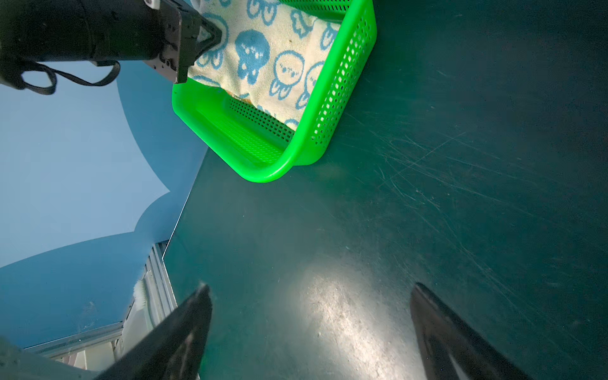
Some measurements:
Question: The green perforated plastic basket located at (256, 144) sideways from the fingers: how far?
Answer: Looks like 7.2 centimeters left.

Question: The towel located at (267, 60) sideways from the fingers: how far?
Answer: Looks like 4.9 centimeters left.

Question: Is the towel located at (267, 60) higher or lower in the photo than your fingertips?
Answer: The towel located at (267, 60) is higher in the photo.

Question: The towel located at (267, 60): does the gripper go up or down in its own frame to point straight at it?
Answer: It's up in the gripper's frame.

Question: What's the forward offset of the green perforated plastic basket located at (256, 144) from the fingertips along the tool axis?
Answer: Close to 25.9 centimeters.

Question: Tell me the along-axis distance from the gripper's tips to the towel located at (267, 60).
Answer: Approx. 26.7 centimeters.

